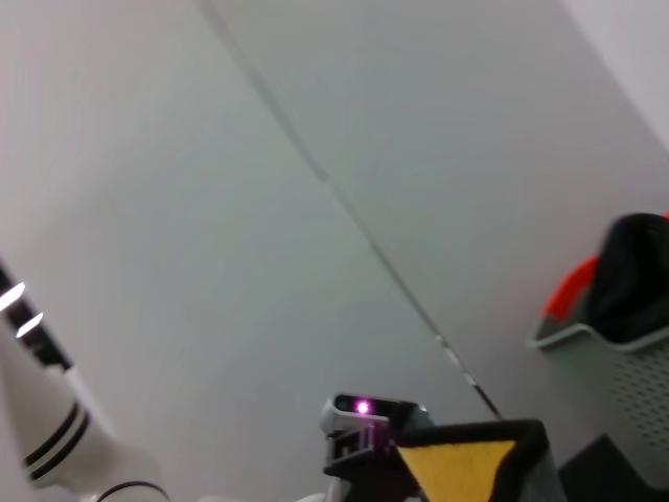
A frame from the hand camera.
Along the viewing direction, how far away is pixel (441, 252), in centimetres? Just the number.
86

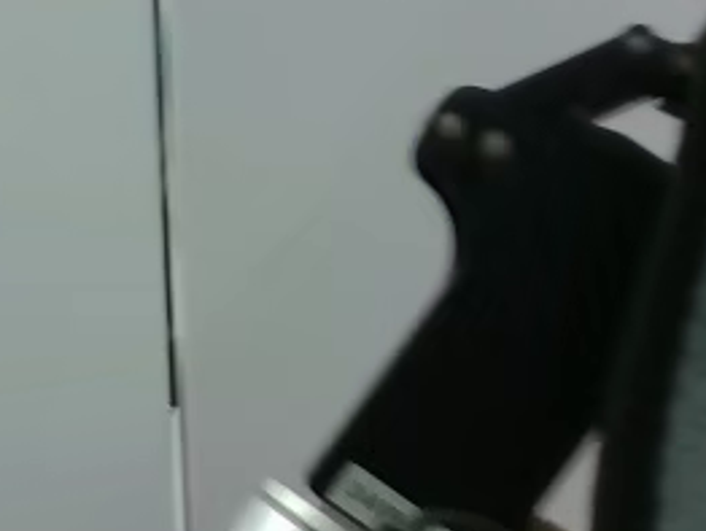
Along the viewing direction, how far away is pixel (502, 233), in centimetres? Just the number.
37

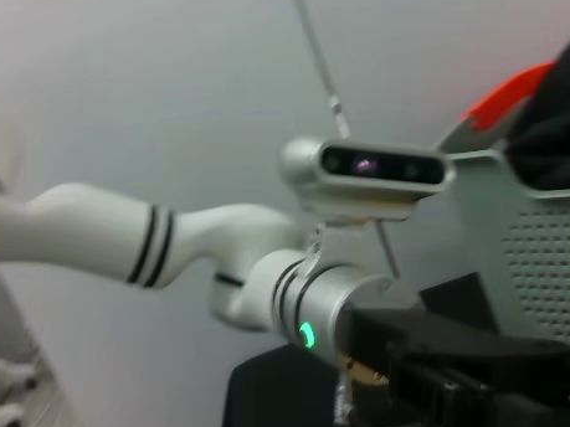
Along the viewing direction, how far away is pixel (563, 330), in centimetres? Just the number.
59

